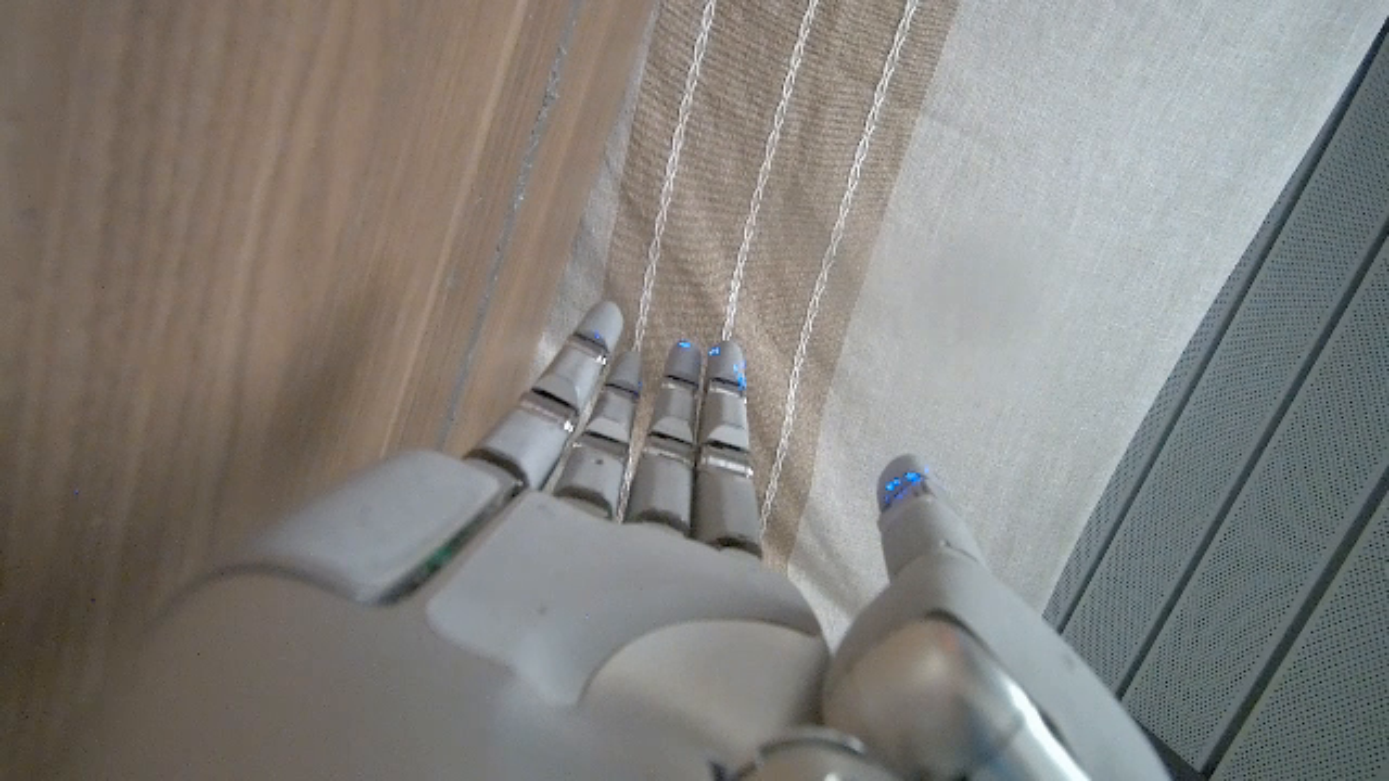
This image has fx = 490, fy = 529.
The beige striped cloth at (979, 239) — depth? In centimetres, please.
61
